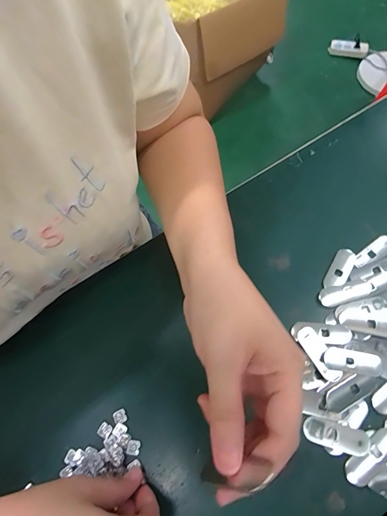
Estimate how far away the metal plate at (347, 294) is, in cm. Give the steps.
Edges: (318, 300), (376, 287)
True size ≈ 5.6 cm
Size in pixels = √((376 − 318)² + (300 − 287)²) = 59 px
Focal length ≈ 330 px
Depth = focal length × true size / size in pixels = 330 × 5.6 / 59 = 31.3 cm
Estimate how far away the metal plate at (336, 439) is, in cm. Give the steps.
Edges: (303, 426), (369, 448)
True size ≈ 5.6 cm
Size in pixels = √((369 − 303)² + (448 − 426)²) = 70 px
Depth = focal length × true size / size in pixels = 330 × 5.6 / 70 = 26.4 cm
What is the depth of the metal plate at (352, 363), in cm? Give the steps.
Edges: (323, 356), (382, 367)
True size ≈ 5.2 cm
Size in pixels = √((382 − 323)² + (367 − 356)²) = 60 px
Depth = focal length × true size / size in pixels = 330 × 5.2 / 60 = 28.6 cm
